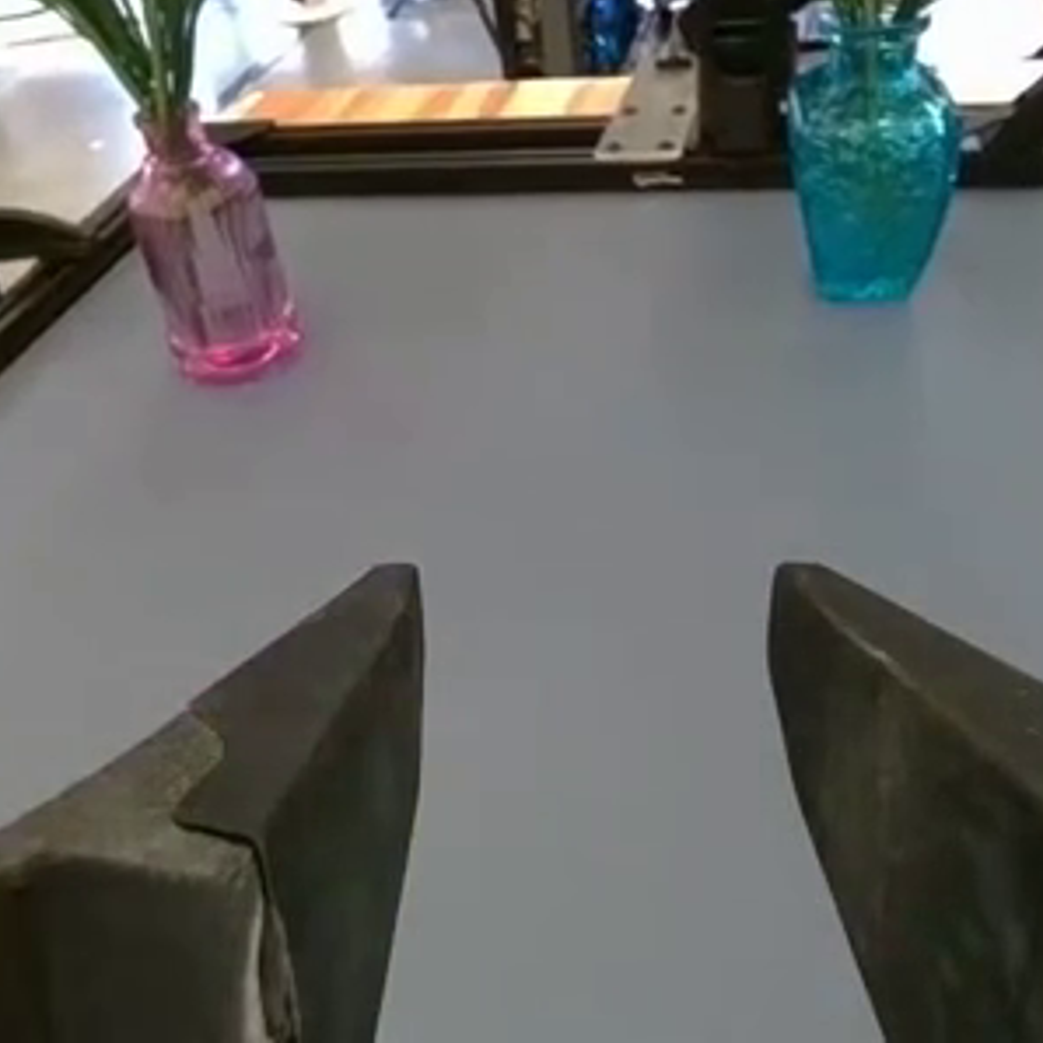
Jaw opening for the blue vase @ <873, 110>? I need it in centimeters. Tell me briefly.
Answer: The true width of the blue vase @ <873, 110> is 7 centimeters.
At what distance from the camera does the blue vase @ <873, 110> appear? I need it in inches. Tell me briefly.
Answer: The camera sees the blue vase @ <873, 110> at a depth of 19 inches.
